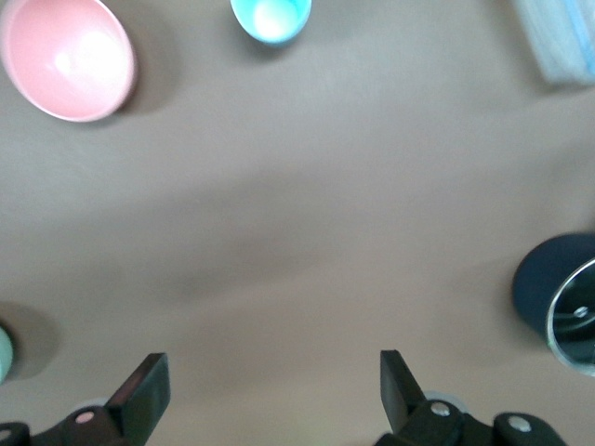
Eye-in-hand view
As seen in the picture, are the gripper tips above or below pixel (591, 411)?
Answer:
Above
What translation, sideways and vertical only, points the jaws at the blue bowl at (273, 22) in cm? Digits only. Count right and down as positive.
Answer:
-1.7, -26.4
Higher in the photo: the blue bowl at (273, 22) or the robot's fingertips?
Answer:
The blue bowl at (273, 22)
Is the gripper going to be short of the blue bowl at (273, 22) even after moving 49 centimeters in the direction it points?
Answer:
No
